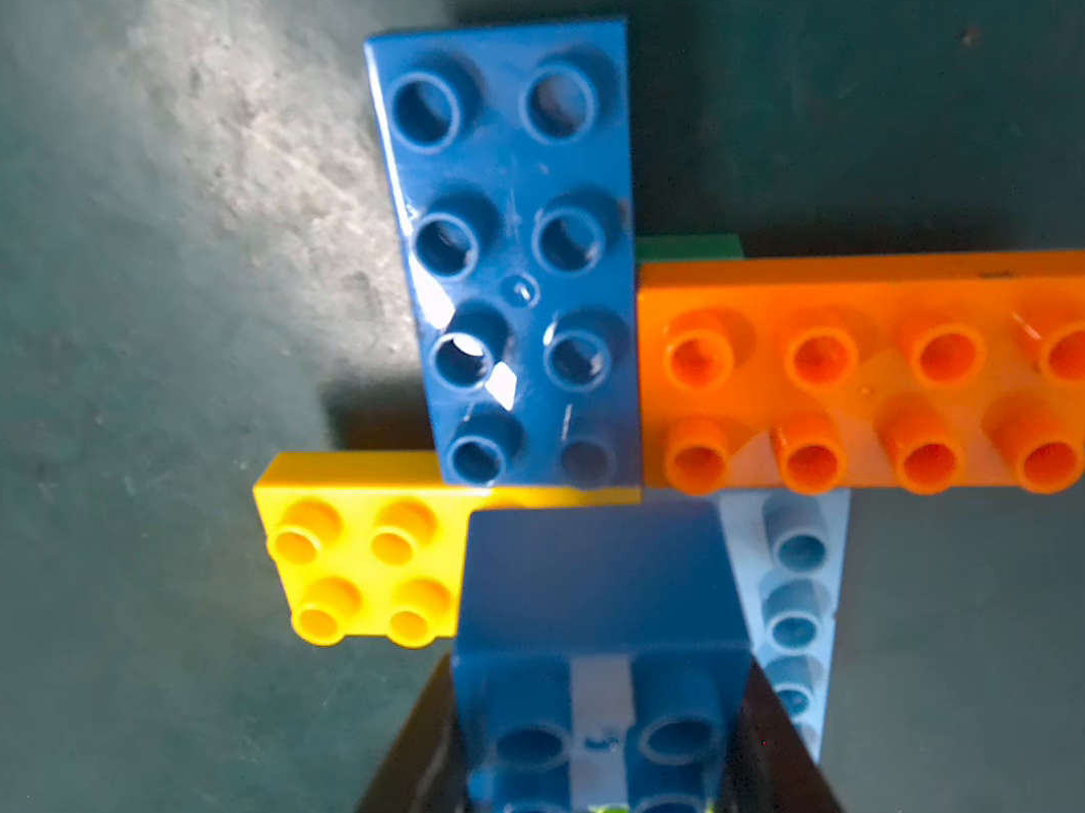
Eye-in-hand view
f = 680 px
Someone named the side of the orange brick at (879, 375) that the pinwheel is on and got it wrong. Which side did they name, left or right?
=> right
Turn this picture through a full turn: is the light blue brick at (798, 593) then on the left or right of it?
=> right
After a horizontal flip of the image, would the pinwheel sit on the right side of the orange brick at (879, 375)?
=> yes
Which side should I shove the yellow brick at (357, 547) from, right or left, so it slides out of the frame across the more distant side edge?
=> left
